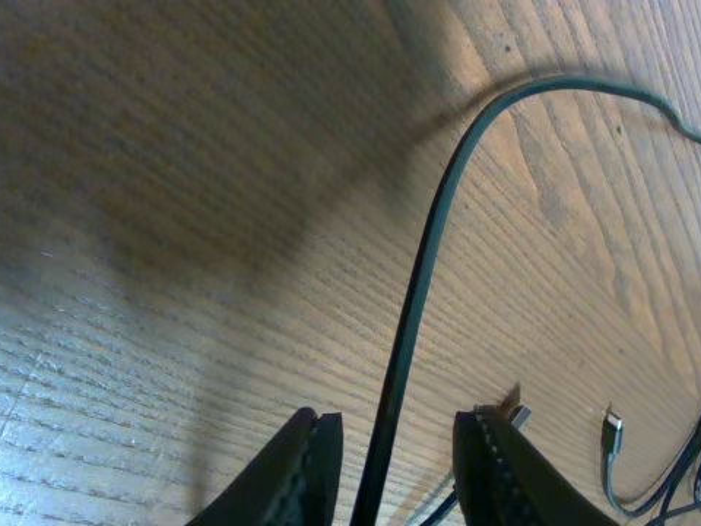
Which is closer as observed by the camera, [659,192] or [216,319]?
[216,319]

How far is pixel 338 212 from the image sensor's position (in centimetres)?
13.1

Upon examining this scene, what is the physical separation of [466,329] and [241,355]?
0.09m

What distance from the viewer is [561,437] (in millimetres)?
238

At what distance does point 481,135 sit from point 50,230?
119 millimetres

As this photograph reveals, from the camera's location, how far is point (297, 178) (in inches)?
4.82

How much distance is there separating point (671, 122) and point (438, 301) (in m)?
0.15

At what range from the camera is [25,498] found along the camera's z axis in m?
0.11

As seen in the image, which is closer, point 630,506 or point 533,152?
point 533,152

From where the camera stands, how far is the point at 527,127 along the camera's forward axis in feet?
0.53

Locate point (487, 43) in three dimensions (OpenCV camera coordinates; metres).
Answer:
(0.042, -0.067, 0.141)

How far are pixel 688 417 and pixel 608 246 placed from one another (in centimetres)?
23.2

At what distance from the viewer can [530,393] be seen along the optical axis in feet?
0.69

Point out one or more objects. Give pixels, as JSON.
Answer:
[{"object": "cable", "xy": [428, 263]}]

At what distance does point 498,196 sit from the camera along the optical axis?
0.16 m

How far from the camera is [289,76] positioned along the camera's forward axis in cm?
11.4

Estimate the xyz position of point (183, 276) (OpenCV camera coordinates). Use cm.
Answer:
(-3.9, 0.3, 11.5)

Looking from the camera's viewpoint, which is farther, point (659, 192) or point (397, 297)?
point (659, 192)
